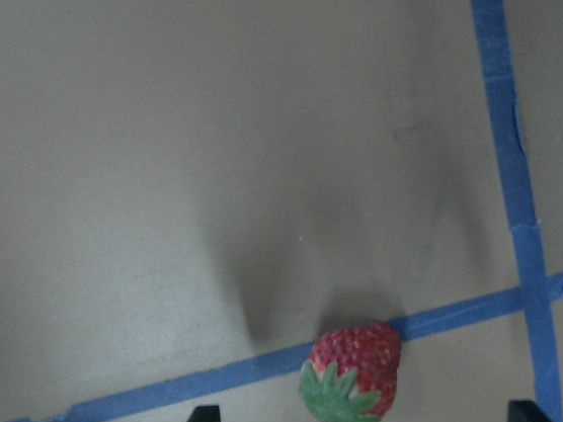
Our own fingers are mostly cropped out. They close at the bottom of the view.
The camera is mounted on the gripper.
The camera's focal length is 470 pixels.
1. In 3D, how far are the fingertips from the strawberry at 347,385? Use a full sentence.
Measured at the fingertips, my distance to the strawberry at 347,385 is 2.5 centimetres.
